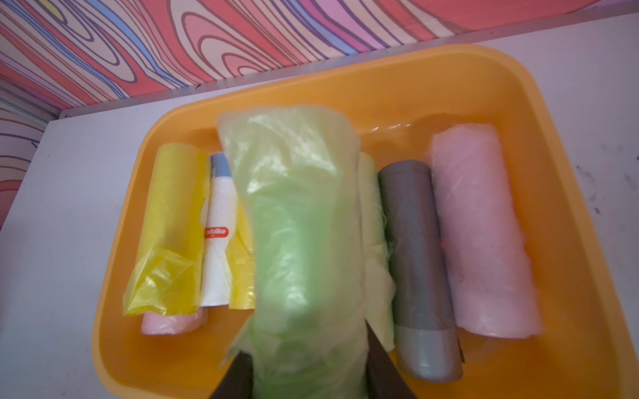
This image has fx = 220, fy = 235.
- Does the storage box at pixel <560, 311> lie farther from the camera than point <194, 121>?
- nope
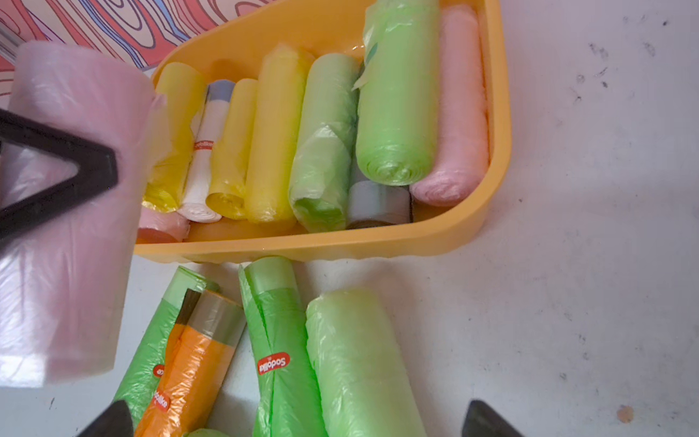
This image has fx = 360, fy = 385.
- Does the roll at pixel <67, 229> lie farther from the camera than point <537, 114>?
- nope
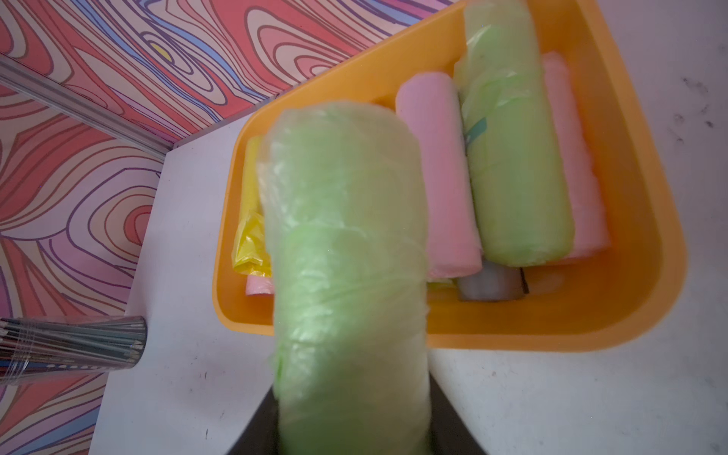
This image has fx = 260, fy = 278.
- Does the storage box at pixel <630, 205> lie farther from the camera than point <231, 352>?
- nope
